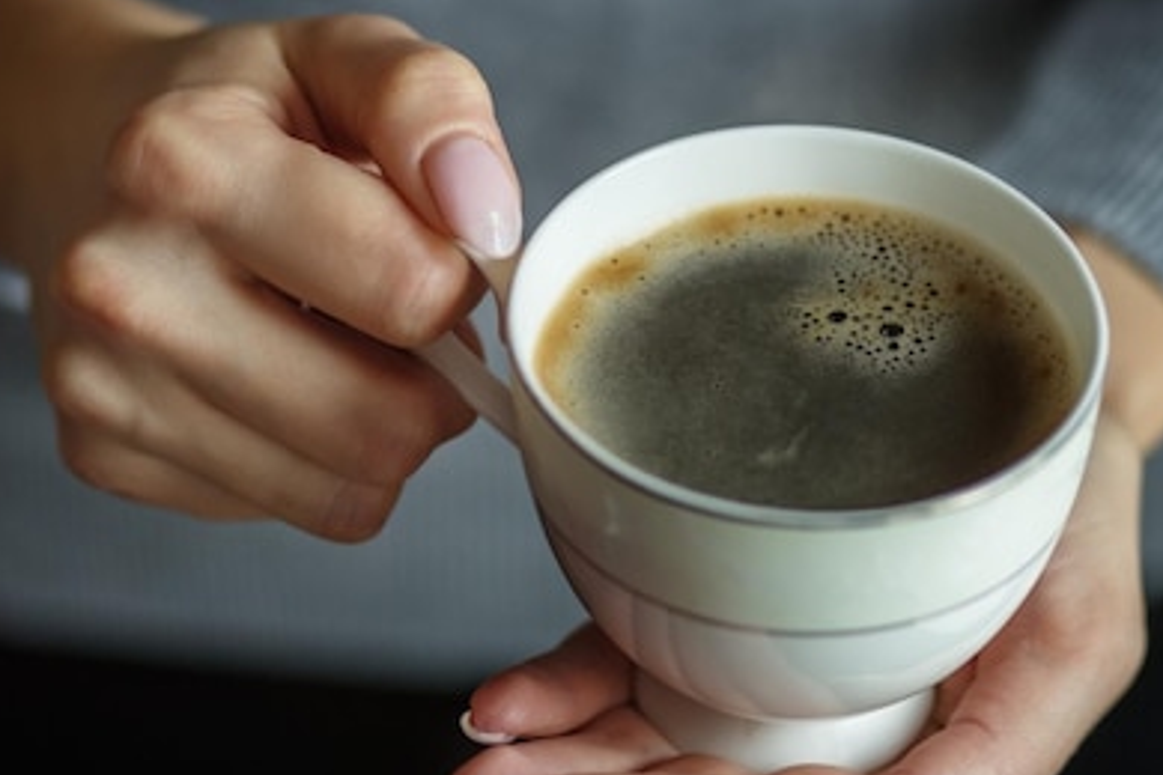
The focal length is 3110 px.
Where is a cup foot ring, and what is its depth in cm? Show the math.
Position in the image: (785, 734)
Edge pixels: (639, 707), (913, 740)
Apparent size = √((913 − 639)² + (740 − 707)²) = 276 px
True size ≈ 4.5 cm
Depth = focal length × true size ÷ apparent size = 3110 × 4.5 ÷ 276 = 50.7 cm
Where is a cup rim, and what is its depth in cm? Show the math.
Position in the image: (872, 511)
Edge pixels: (544, 415), (1104, 332)
Apparent size = √((1104 − 544)² + (415 − 332)²) = 566 px
True size ≈ 8.2 cm
Depth = focal length × true size ÷ apparent size = 3110 × 8.2 ÷ 566 = 45.1 cm
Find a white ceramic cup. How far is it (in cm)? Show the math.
Position in the image: (785, 573)
Edge pixels: (767, 126), (809, 758)
Apparent size = √((809 − 767)² + (758 − 126)²) = 633 px
True size ≈ 9.7 cm
Depth = focal length × true size ÷ apparent size = 3110 × 9.7 ÷ 633 = 47.7 cm
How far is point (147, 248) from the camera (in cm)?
52.7
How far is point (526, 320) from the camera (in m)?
0.482
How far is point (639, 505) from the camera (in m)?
0.456
